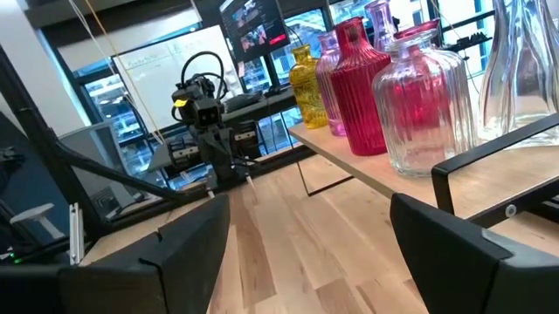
how much do i slide the jaws over and up or down so they're lined up on the red vase near (363, 61)
Report lengths in inches. Use a full sentence.
Aligning the claw with the red vase near (363, 61) in the gripper's own frame takes 2.4 in right and 1.8 in up.

Shift the hand to face the pink-red vase near (327, 38): how much over and up or down in inches? Use a full sentence.
Aiming the tool tip at the pink-red vase near (327, 38) without moving forward requires 1.7 in right and 2.8 in up.

What's the approach distance from the fingertips to the red vase near (363, 61) in inches? Use a full sentence.
In the pointing direction, the distance still to close between the jaws and the red vase near (363, 61) is 6.9 in.

